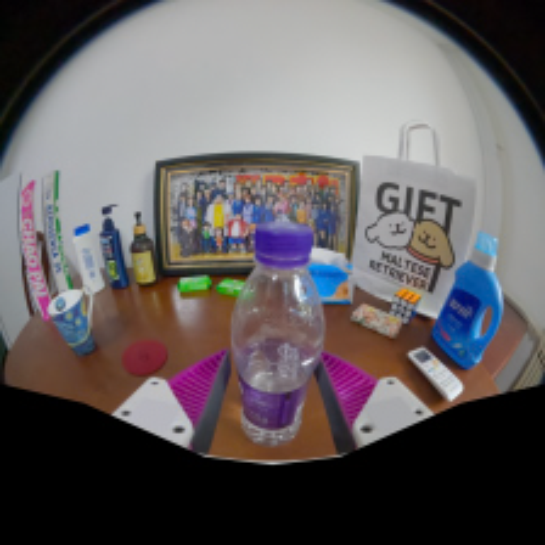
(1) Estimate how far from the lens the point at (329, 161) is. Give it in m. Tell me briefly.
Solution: 0.544 metres or so.
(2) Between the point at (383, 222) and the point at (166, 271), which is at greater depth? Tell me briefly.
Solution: The point at (166, 271) sits farther back.
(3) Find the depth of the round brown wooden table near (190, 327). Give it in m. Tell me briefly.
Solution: About 0.383 metres.
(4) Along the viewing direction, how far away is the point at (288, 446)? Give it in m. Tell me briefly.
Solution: That's 0.182 metres.
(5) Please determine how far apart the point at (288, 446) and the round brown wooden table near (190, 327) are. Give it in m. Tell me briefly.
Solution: I'd say 0.285 metres.
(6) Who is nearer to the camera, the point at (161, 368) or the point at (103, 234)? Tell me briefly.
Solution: The point at (161, 368) is closer.
